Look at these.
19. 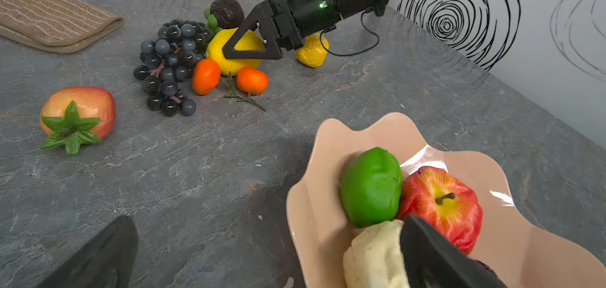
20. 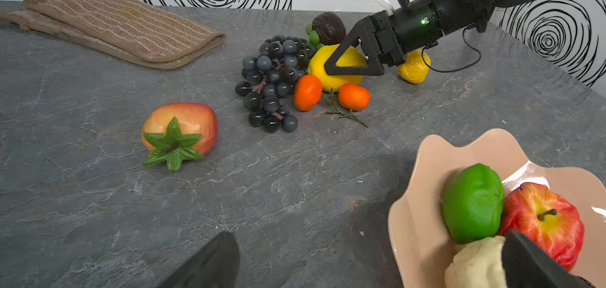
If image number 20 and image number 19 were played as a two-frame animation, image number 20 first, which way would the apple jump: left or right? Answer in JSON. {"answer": "left"}
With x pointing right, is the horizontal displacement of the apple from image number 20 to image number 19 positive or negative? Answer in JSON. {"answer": "negative"}
